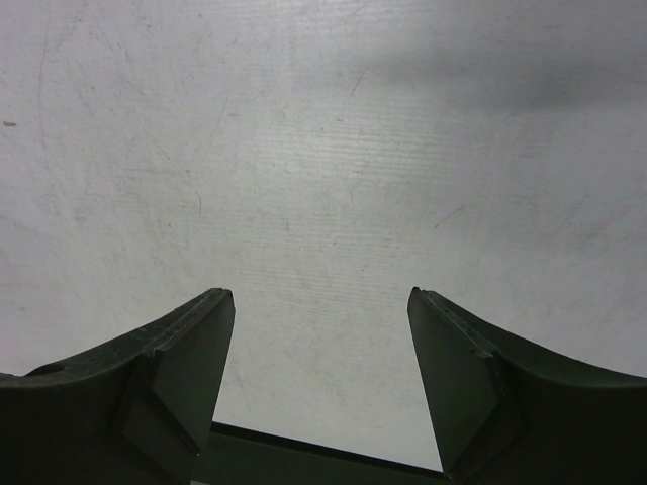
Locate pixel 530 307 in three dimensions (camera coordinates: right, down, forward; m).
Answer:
(0.140, 0.042, 0.273)

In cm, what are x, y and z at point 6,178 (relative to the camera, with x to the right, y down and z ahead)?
(-25.2, -5.4, 30.9)

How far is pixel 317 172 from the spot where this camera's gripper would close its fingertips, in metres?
0.122

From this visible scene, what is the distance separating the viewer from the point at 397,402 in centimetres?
36.2

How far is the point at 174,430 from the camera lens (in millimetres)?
93

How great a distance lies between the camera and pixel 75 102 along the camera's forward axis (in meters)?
0.258

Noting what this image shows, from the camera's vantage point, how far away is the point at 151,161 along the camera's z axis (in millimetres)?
273

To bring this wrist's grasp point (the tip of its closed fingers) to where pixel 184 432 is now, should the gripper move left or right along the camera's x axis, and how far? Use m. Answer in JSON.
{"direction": "left", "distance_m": 0.032}

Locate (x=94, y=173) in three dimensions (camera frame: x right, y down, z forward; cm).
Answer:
(-17.0, -5.4, 28.9)

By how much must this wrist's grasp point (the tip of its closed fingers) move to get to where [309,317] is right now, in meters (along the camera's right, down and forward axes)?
(-0.010, 0.040, 0.178)

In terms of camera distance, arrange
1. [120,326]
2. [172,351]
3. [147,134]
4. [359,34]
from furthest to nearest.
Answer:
1. [120,326]
2. [147,134]
3. [359,34]
4. [172,351]

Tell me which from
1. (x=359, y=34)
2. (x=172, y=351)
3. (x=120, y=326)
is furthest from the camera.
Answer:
(x=120, y=326)

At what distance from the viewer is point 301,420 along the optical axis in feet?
1.372

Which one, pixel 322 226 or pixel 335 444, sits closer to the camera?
pixel 322 226

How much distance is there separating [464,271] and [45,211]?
1.083 feet

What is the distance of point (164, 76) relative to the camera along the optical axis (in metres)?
0.236

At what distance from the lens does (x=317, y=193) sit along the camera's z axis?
0.857 ft

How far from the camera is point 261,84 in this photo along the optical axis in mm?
228

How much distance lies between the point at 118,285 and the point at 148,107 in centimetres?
17.9

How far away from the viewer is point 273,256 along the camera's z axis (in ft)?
0.982

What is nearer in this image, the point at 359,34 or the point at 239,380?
the point at 359,34

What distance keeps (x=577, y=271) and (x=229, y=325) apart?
0.220 meters

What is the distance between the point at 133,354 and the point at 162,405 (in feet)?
0.044

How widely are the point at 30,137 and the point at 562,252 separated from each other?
36.9 cm

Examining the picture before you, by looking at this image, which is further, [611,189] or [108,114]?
[108,114]

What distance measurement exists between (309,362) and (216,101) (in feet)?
0.762

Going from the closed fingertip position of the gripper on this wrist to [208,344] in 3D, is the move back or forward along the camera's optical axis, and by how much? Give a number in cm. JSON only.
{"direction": "back", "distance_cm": 3.0}
